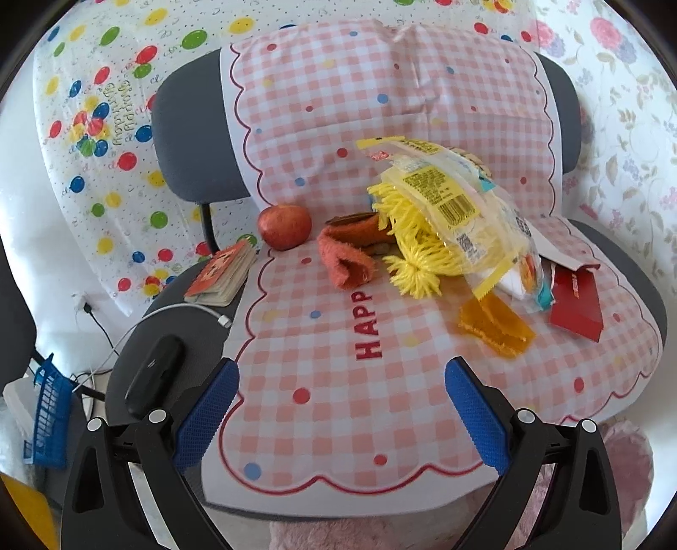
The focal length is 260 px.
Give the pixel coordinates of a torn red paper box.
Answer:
[578,304]

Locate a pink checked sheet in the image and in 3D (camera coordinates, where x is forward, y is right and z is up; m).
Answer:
(339,402), at (0.193, -0.001, -0.090)

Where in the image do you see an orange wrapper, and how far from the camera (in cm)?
[495, 326], 20.4 cm

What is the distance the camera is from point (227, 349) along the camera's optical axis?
0.250 meters

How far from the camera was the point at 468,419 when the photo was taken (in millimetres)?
83

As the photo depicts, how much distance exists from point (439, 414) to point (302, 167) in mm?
350

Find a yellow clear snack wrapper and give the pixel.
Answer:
(449,202)

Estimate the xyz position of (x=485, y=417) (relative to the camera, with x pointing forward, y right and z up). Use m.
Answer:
(0.070, 0.049, -0.044)

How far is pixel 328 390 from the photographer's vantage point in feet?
0.665

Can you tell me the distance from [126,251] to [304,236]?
0.515 metres

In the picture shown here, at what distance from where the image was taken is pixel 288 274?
33.4 cm

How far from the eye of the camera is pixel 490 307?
22.0 centimetres

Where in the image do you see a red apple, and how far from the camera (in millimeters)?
(284, 226), 355 millimeters

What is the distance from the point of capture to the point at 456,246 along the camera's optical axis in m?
0.189

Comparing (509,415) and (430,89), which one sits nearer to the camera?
(509,415)

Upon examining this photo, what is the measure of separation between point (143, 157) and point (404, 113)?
512 mm

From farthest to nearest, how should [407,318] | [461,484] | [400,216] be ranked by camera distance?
[407,318], [400,216], [461,484]

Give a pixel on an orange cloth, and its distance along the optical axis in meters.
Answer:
(347, 262), 0.257 meters

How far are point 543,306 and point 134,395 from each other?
0.429m

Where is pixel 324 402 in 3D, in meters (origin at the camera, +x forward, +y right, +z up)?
(0.195, -0.013, -0.092)

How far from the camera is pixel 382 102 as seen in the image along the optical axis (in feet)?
0.925

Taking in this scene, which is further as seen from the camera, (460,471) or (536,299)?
(536,299)

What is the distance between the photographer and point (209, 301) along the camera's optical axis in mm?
300
